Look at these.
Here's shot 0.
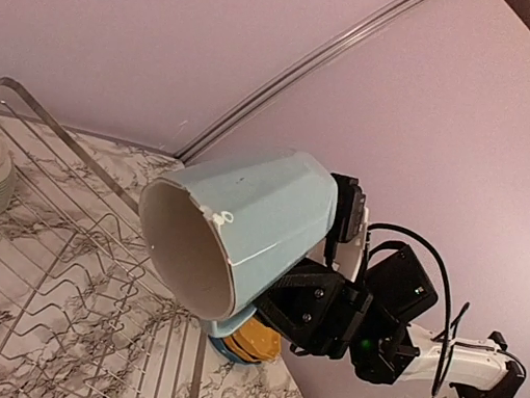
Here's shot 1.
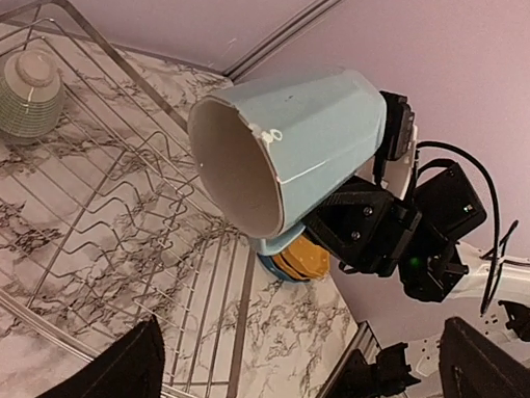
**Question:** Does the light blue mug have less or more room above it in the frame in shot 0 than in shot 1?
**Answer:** more

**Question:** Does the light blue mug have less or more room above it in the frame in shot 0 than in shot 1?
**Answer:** more

